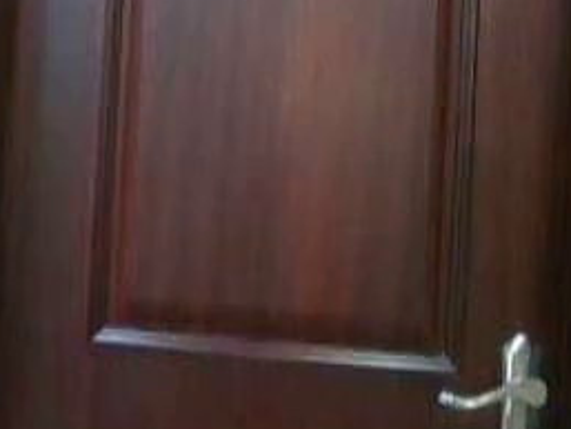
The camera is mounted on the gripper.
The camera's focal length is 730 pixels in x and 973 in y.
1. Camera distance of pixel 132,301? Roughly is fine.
Approximately 837 mm.
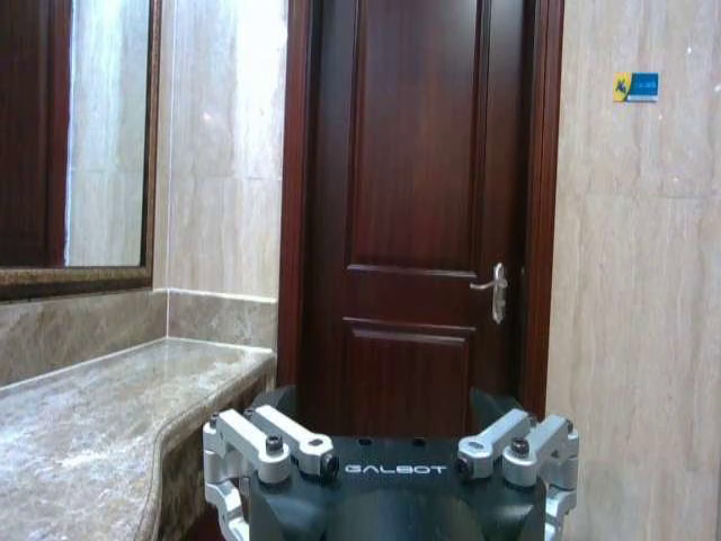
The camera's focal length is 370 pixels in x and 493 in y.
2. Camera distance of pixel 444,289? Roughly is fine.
Approximately 1188 mm.
